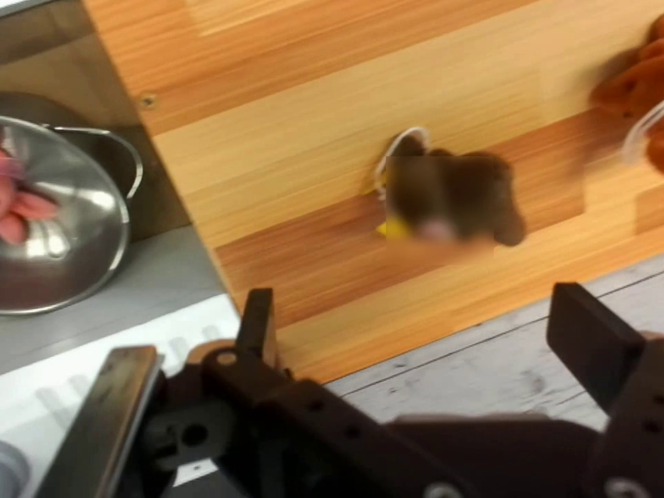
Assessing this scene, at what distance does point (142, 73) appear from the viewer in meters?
0.205

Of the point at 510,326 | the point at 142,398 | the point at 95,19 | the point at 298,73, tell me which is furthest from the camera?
the point at 510,326

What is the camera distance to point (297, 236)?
0.831ft

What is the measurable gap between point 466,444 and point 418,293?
20.0cm

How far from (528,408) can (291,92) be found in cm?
18.6

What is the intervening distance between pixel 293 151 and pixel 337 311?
0.310 ft

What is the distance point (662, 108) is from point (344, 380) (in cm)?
20.7

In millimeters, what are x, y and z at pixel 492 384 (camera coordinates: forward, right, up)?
(263, 83, -71)

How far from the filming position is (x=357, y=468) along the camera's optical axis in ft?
0.243

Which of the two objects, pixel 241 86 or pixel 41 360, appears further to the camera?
pixel 41 360

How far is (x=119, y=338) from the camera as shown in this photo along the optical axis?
25.8 cm

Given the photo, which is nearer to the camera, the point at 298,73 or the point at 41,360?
the point at 298,73

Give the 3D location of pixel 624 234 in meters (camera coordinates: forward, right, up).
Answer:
(0.299, 0.172, 0.009)

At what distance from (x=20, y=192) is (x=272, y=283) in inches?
6.20

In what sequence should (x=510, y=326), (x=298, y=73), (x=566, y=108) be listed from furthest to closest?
1. (x=510, y=326)
2. (x=566, y=108)
3. (x=298, y=73)

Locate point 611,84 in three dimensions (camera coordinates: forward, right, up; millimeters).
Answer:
(244, 134, 79)

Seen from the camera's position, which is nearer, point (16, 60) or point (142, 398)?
point (142, 398)

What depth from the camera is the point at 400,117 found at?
23.7cm

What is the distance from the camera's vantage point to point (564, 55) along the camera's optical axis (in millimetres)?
240

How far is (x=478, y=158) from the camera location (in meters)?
0.231

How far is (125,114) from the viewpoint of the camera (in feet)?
0.950

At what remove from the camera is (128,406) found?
93 mm

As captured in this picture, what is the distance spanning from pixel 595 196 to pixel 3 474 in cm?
35.0
